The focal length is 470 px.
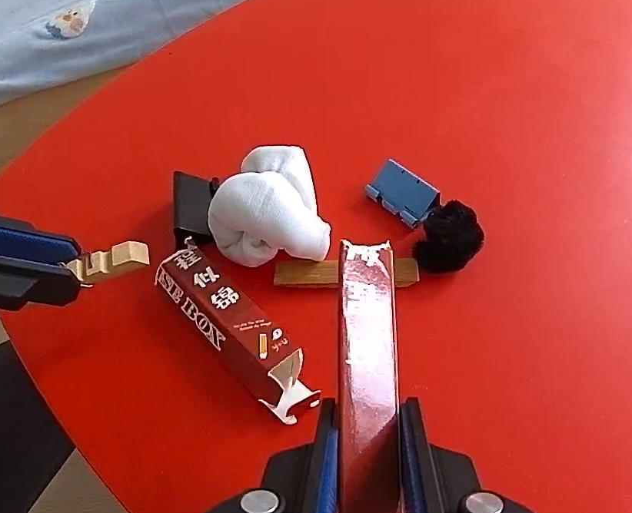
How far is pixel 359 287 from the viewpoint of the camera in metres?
0.126

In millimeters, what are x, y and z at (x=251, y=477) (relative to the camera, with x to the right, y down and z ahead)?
(-24, 78, 155)

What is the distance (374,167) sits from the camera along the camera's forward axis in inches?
9.45

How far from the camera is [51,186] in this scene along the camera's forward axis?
269 mm

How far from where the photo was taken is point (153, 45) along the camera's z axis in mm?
620

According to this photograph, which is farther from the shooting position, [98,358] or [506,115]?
[506,115]

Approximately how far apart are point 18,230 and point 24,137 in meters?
0.621

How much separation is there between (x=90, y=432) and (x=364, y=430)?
0.128 metres

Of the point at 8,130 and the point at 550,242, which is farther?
the point at 8,130

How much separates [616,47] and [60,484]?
888mm

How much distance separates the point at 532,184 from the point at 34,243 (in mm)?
235

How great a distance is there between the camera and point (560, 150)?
23.6 cm

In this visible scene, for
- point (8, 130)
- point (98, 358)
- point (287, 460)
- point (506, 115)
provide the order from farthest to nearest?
point (8, 130) → point (506, 115) → point (98, 358) → point (287, 460)

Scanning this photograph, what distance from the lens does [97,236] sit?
23.6 centimetres

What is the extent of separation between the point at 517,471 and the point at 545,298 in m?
0.075

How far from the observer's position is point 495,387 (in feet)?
0.537

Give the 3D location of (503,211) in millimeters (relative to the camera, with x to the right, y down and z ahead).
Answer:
(89, -23, 213)

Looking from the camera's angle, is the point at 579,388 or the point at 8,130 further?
the point at 8,130

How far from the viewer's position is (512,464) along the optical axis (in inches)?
5.70

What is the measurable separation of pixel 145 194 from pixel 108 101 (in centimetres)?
12.4

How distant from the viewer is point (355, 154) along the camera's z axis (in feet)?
0.812

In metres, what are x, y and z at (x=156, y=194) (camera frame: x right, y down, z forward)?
(-0.088, -0.035, 0.249)

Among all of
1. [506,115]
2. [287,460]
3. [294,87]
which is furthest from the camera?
[294,87]
